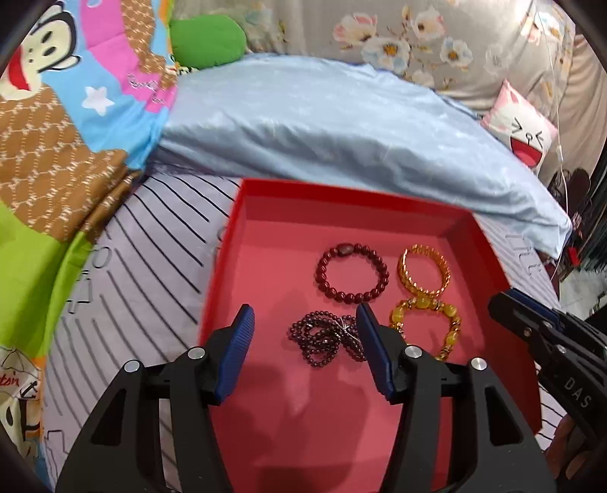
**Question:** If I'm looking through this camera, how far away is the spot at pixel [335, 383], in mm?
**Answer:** About 137 mm.

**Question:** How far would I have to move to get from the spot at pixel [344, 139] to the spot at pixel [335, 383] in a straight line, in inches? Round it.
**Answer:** Around 12 in.

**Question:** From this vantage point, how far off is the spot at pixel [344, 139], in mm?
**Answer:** About 307 mm from the camera.

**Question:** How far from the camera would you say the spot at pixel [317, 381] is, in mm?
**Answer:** Close to 138 mm.

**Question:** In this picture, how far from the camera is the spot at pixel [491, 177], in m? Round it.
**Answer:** 0.34 m from the camera.

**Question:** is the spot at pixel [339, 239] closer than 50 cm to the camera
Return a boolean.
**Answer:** true

